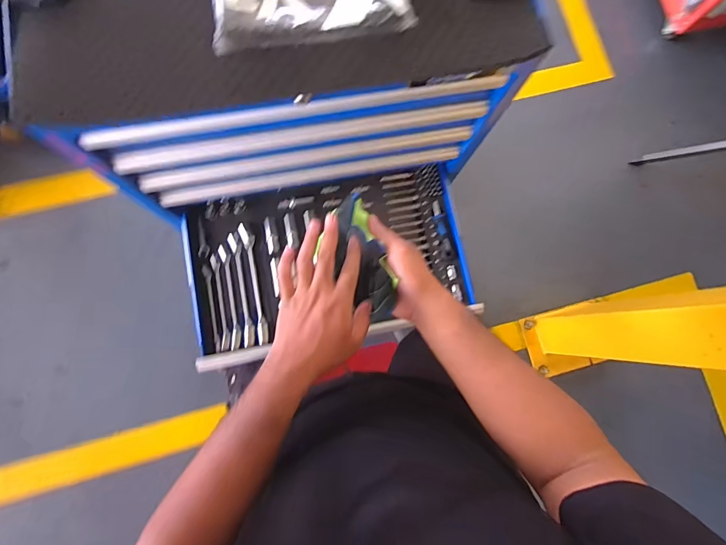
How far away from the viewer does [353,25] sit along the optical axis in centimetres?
48.9

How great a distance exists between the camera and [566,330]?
1356 millimetres

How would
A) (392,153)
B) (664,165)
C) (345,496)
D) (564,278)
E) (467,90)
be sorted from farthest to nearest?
(564,278)
(664,165)
(392,153)
(467,90)
(345,496)

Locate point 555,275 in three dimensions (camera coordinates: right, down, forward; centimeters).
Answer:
(94.6, 1.3, 189.0)

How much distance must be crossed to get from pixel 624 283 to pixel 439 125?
4.826 ft

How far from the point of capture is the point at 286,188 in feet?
2.821

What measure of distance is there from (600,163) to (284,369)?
70.99 inches

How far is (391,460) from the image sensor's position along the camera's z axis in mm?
364

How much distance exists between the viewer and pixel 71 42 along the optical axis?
1.560 feet

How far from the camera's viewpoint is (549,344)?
140.1 cm

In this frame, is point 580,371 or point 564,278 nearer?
point 580,371

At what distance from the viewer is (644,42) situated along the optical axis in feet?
5.802

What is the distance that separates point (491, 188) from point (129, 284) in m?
1.729

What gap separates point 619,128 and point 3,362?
259.5 cm

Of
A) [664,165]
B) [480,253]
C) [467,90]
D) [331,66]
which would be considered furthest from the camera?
[480,253]

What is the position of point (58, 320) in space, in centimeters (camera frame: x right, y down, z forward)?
(-114.8, 18.2, 145.1)

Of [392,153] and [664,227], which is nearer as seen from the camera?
[392,153]

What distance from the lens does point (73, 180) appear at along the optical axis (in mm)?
1738

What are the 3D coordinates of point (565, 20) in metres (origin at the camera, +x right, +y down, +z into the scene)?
(0.888, -1.103, 1.685)

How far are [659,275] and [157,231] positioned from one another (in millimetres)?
2037

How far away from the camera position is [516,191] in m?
1.960

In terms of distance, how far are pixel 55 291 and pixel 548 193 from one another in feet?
7.025

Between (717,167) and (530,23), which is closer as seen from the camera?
(530,23)
